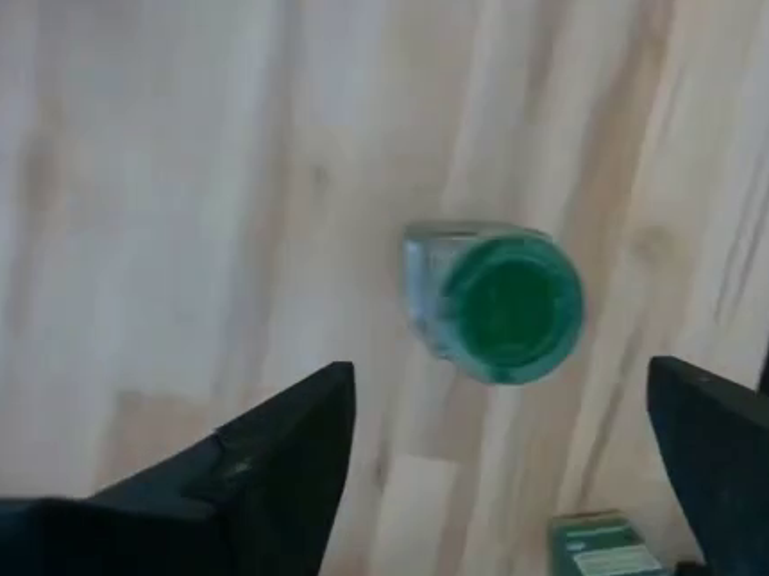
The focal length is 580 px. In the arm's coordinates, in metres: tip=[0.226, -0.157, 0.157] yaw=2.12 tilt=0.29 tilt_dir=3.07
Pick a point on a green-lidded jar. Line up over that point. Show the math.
Green-lidded jar: pixel (496, 301)
Going straight down, the gripper lands at: (445, 324)
Error right in the image ≈ 0.014 m
Error up in the image ≈ 0.006 m
Image right, in the arm's axes = (cos(yaw), sin(yaw)) = (cos(2.12), sin(2.12)) = (-0.522, 0.853)
Image up, in the arm's axes = (-sin(yaw), cos(yaw)) = (-0.853, -0.522)
Move = error right * image right + error up * image up = 0.014 * (-0.522, 0.853) + 0.006 * (-0.853, -0.522) = (-0.012, 0.009) m
Target = tip + move = (0.226, -0.157) + (-0.012, 0.009) = (0.214, -0.148) m
Distance to move = sqrt((-0.012)^2 + 0.009^2) = 0.015 m
Lined up already (within 0.02 m)? 0.015 < 0.02, so yes
